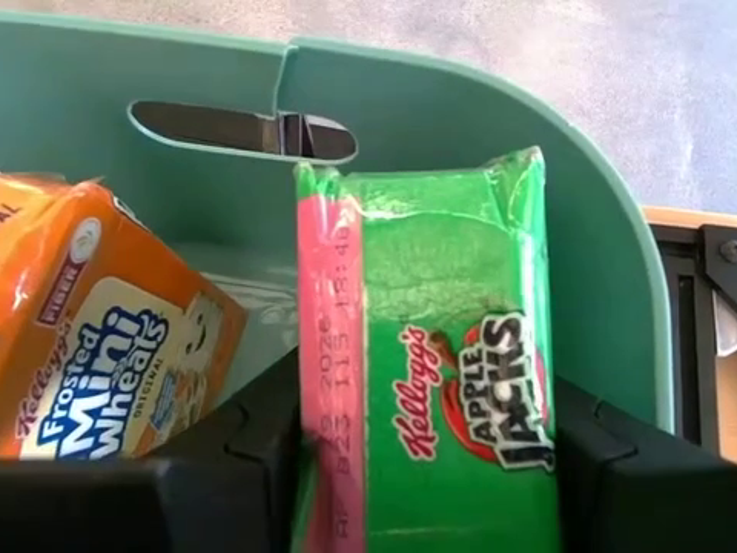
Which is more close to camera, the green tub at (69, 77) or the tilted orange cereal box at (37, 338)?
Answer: tilted orange cereal box
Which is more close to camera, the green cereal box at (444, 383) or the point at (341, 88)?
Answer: green cereal box at (444, 383)
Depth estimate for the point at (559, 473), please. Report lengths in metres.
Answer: 0.070
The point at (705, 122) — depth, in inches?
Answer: 46.2
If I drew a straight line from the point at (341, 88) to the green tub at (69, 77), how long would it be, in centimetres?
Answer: 6.4
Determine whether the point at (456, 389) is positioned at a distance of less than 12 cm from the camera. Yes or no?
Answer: Yes.
